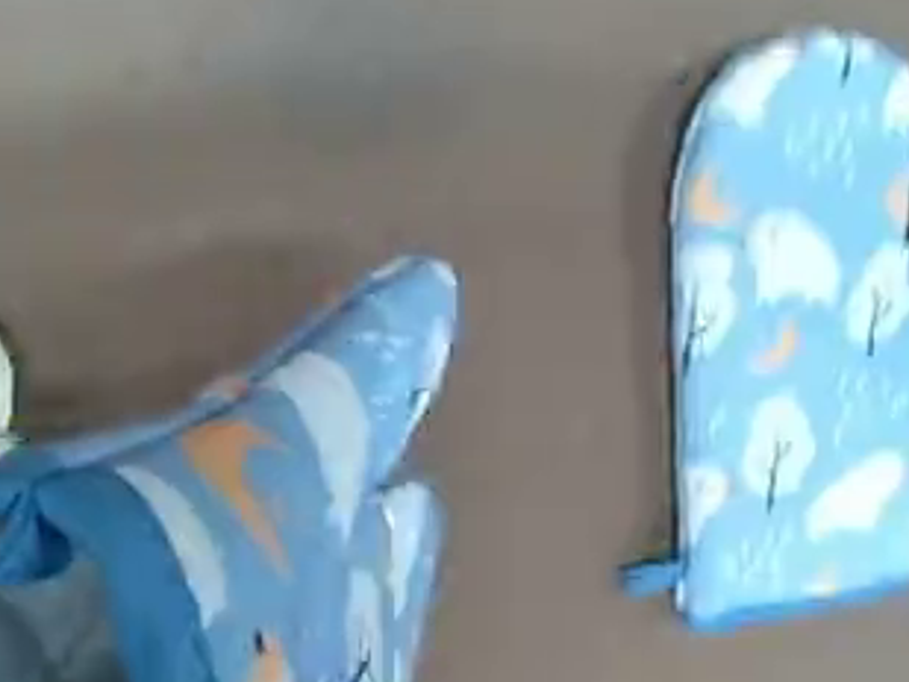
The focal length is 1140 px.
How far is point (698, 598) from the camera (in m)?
0.528
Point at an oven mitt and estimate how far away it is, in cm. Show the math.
Location: (833, 321)
Endpoints: (717, 627), (897, 55)
Apparent span = √((897 - 717)² + (627 - 55)²) = 600 px
Actual span ≈ 25.7 cm
Depth = focal length · actual span / apparent span = 1140 · 25.7 / 600 = 48.8 cm
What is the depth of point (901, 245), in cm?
48.2
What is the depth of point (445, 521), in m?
0.498
